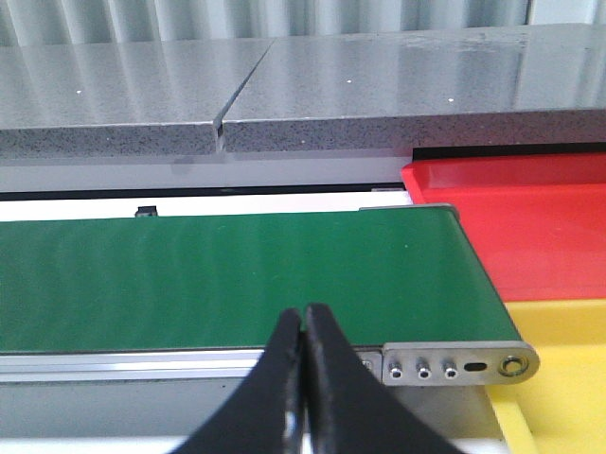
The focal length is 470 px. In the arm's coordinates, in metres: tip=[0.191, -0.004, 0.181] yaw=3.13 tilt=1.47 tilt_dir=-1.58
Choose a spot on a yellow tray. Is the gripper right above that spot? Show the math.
Yellow tray: at (563, 379)
Spot straight below the gripper: below the image
Error right in the image ≈ 0.162 m
Error up in the image ≈ 0.138 m
Image right, in the arm's axes = (cos(yaw), sin(yaw)) = (cos(3.13), sin(3.13)) = (-1.000, 0.012)
Image up, in the arm's axes = (-sin(yaw), cos(yaw)) = (-0.012, -1.000)
Move = error right · image right + error up · image up = 0.162 · (-1.000, 0.012) + 0.138 · (-0.012, -1.000) = (-0.164, -0.136) m
Target = tip + move = (0.191, -0.004) + (-0.164, -0.136) = (0.027, -0.140) m
Distance to move = √((-0.164)² + (-0.136)²) = 0.213 m
Lined up (within 0.02 m)? 0.213 ≥ 0.02, so no
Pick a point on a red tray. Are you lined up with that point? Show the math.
Red tray: at (530, 222)
Spot straight below the gripper: below the image
Error right in the image ≈ 0.226 m
Error up in the image ≈ 0.339 m
Image right, in the arm's axes = (cos(yaw), sin(yaw)) = (cos(3.13), sin(3.13)) = (-1.000, 0.012)
Image up, in the arm's axes = (-sin(yaw), cos(yaw)) = (-0.012, -1.000)
Move = error right · image right + error up · image up = 0.226 · (-1.000, 0.012) + 0.339 · (-0.012, -1.000) = (-0.230, -0.336) m
Target = tip + move = (0.191, -0.004) + (-0.230, -0.336) = (-0.039, -0.340) m
Distance to move = √((-0.230)² + (-0.336)²) = 0.407 m
Lined up (within 0.02 m)? 0.407 ≥ 0.02, so no
